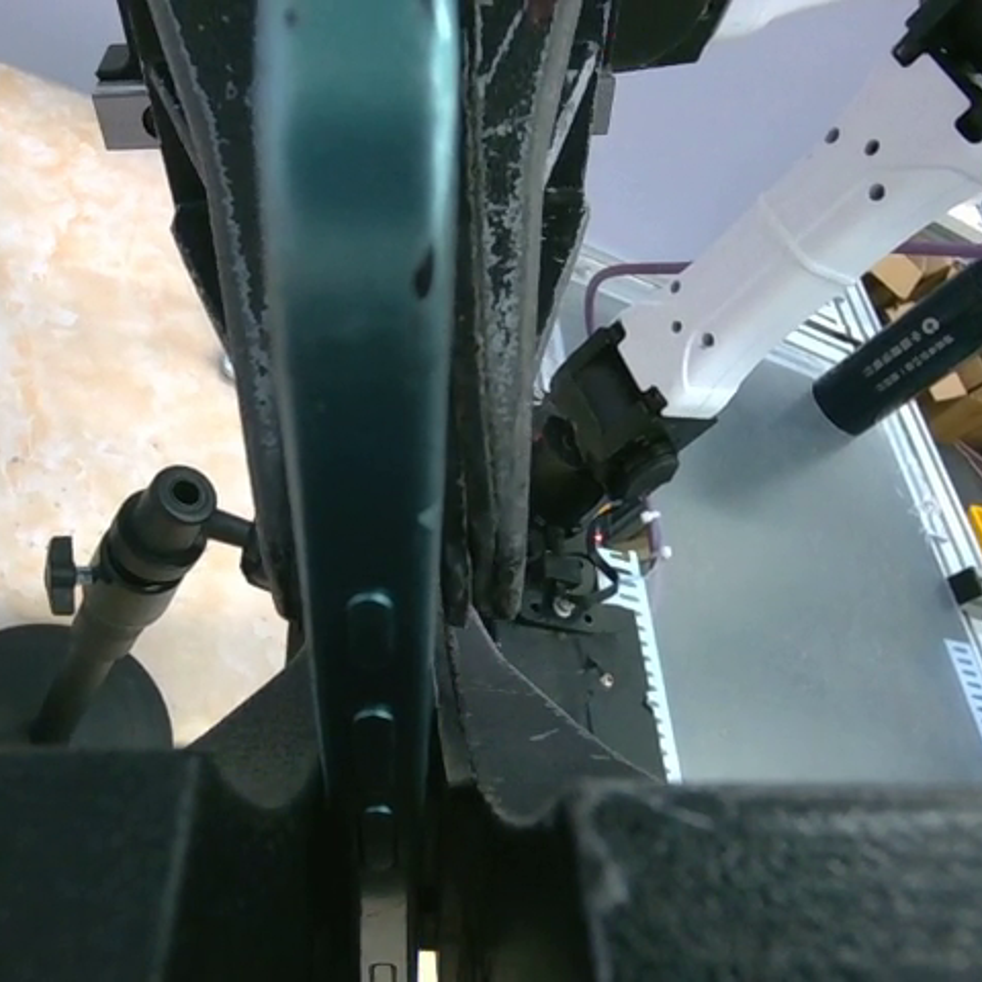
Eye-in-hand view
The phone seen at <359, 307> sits 5 cm from the camera.
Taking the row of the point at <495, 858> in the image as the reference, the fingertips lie above it.
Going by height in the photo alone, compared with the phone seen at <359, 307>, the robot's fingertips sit lower.
